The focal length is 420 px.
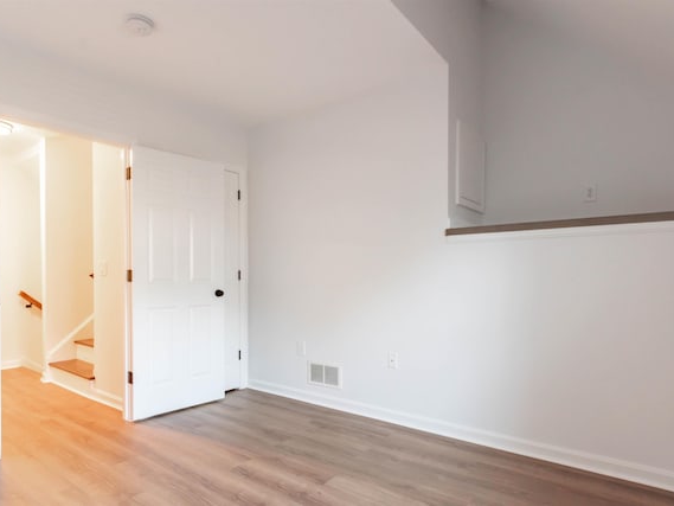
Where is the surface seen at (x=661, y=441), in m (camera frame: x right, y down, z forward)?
(1.68, 0.97, 2.14)

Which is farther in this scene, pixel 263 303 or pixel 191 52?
pixel 263 303

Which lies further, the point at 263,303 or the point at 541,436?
the point at 263,303

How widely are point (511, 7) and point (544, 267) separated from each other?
2.07 m

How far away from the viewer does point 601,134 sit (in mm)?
2976

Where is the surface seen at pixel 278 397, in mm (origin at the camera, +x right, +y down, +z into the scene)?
(-503, 1255, 3659)

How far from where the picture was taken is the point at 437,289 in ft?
9.41

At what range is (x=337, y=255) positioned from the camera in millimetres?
3397

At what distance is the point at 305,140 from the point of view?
3.64m

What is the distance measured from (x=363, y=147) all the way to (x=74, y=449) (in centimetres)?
280

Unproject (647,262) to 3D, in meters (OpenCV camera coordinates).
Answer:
(1.64, 0.05, 2.20)

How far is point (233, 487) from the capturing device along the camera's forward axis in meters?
2.14

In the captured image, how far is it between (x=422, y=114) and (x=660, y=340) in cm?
196

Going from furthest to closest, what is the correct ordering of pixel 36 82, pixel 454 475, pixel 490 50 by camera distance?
pixel 490 50, pixel 36 82, pixel 454 475

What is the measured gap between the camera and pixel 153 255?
10.6 ft

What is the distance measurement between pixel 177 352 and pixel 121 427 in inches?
24.6

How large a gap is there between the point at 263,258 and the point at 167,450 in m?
1.79

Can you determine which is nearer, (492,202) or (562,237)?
(562,237)

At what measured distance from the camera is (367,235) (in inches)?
127

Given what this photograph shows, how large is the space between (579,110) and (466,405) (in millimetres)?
2274

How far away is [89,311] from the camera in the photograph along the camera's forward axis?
4673mm

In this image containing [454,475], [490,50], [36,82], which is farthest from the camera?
[490,50]

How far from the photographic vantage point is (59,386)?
4015 millimetres
